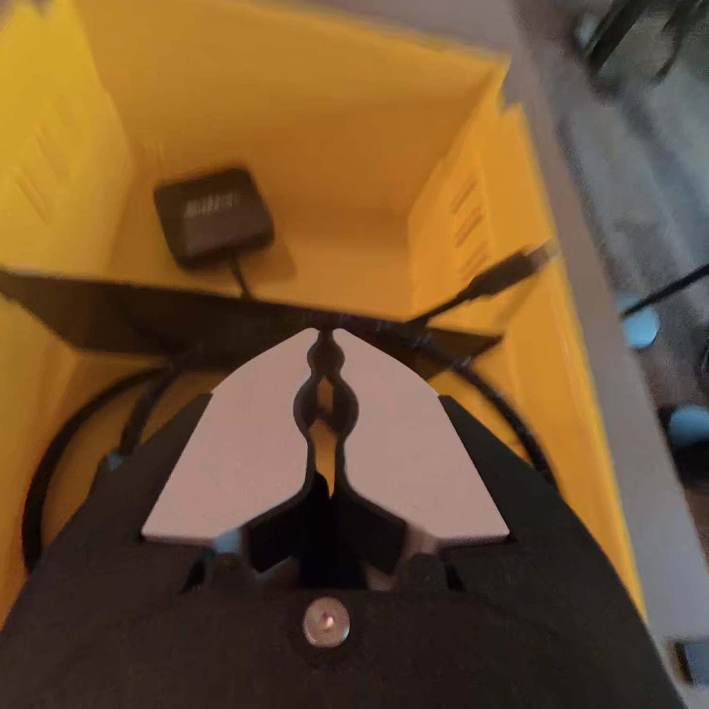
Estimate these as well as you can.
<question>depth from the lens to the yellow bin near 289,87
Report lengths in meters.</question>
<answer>about 0.204 m</answer>
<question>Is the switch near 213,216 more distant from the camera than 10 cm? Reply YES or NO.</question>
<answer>YES</answer>
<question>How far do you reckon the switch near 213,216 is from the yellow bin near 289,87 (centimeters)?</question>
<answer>about 7.9 cm</answer>
